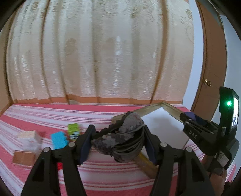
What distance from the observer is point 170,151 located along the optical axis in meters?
0.06

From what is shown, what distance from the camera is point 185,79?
1.356 feet

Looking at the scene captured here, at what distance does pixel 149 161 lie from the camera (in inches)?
5.52

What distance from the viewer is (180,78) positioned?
0.41 m

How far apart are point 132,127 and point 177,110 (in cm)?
34.6

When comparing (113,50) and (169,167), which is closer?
(169,167)

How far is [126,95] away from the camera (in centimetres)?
42.8

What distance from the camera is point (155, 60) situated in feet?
1.14

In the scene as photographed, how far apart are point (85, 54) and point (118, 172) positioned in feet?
1.25

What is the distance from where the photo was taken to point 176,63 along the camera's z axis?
359 mm

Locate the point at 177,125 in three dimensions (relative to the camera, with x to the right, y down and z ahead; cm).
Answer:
(24.3, 9.2, 31.0)

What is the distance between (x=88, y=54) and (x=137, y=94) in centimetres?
28.7

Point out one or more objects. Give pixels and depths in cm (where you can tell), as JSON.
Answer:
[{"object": "gold tin box", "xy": [170, 108], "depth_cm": 37.2}, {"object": "green block", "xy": [73, 129], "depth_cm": 21.7}, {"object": "cyan block", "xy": [58, 139], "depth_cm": 18.3}, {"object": "white box", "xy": [29, 139]}, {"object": "copper-brown flat box", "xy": [24, 157]}]

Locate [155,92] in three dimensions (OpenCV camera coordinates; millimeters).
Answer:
(189, -52, 435)

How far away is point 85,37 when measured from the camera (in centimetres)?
26.4

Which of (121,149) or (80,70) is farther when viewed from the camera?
(80,70)

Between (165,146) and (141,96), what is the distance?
0.39 meters
